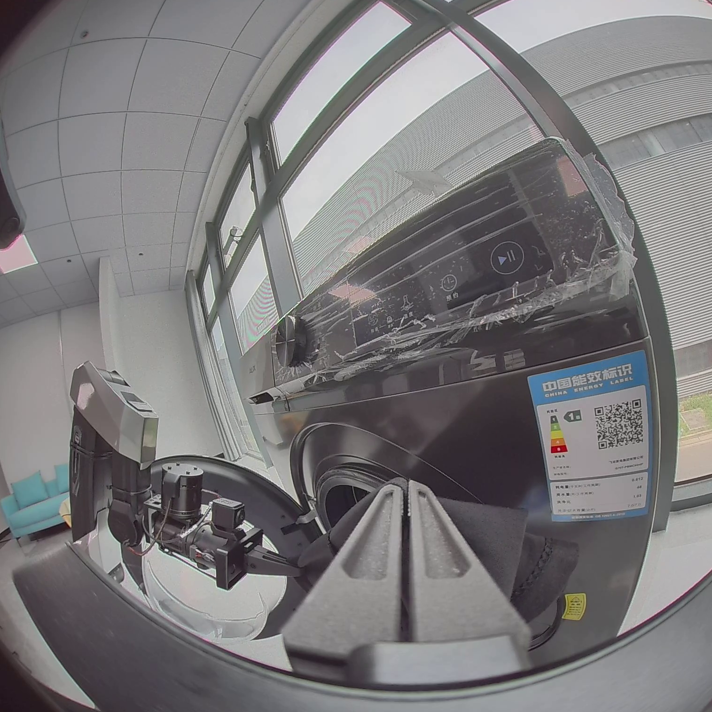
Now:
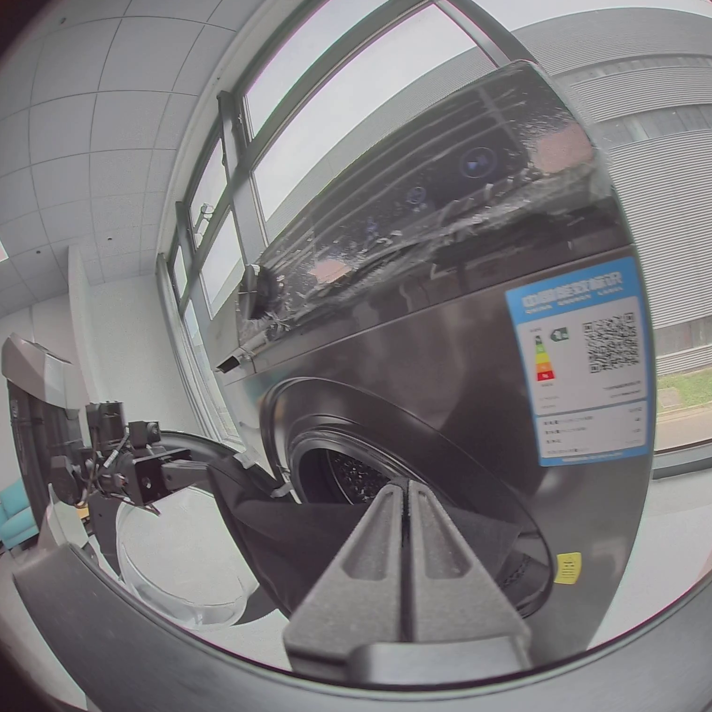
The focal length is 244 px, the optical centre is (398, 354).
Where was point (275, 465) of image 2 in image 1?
[302, 493]
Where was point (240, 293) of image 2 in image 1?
[278, 341]
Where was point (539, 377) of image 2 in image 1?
[553, 449]
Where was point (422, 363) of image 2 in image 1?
[450, 429]
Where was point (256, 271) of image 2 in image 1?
[293, 322]
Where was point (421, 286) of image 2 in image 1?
[451, 365]
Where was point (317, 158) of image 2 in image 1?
[343, 188]
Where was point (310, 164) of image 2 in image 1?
[337, 193]
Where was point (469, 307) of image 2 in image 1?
[493, 386]
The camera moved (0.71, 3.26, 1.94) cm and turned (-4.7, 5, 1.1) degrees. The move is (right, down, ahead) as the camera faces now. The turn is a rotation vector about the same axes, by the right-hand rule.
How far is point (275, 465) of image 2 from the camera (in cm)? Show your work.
Match in image 1: (302, 493)
Lens distortion: too large to triangulate
Depth ≈ 39.0 cm
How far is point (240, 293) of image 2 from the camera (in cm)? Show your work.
Match in image 1: (278, 341)
Lens distortion: too large to triangulate
Depth ≈ 23.9 cm
